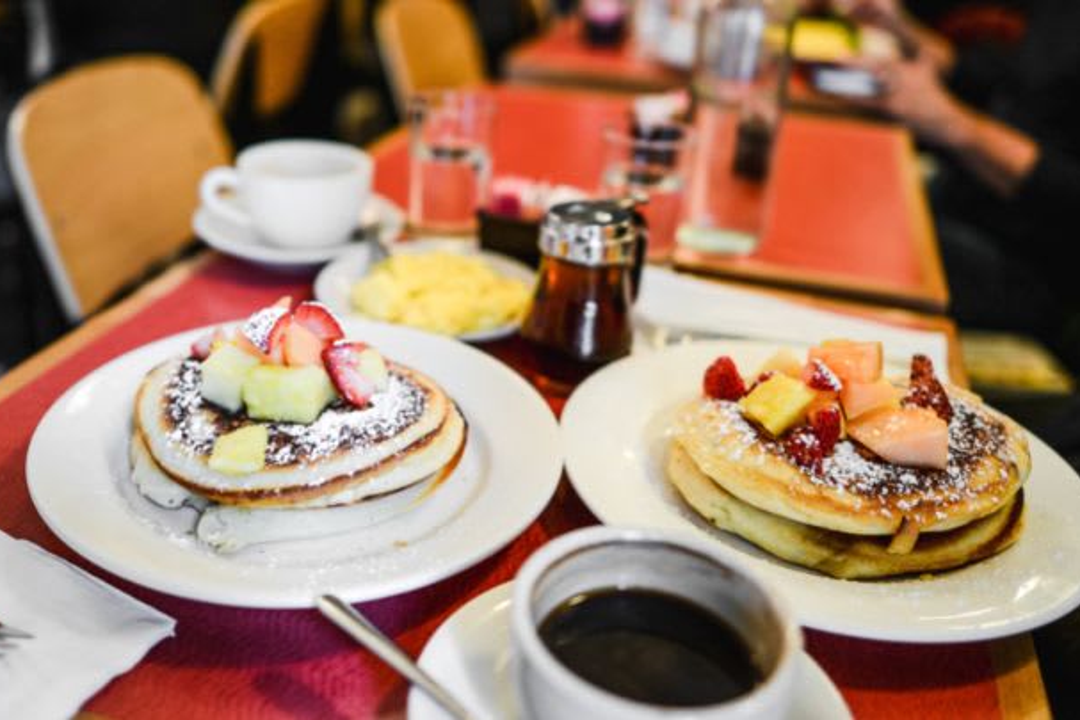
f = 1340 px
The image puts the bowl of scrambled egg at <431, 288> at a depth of 34.3 inches.
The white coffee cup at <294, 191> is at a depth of 36.3 inches.
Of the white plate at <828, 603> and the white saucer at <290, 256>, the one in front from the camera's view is the white plate.
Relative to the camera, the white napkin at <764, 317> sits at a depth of 35.1 inches.
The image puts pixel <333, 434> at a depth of 26.4 inches.
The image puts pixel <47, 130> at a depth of 39.5 inches.
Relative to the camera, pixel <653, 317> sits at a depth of 35.2 inches.
